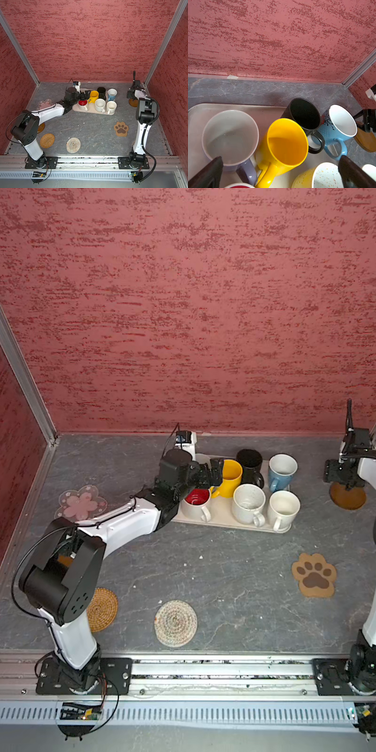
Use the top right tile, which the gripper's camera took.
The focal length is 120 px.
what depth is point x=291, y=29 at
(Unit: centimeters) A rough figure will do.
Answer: 35
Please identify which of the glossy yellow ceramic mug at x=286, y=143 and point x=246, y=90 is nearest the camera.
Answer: glossy yellow ceramic mug at x=286, y=143
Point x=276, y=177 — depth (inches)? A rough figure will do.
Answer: 10
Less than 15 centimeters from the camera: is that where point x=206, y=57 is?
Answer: No.
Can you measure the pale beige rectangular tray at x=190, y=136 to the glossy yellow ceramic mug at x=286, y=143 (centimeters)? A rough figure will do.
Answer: 20
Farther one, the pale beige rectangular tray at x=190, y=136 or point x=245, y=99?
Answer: point x=245, y=99
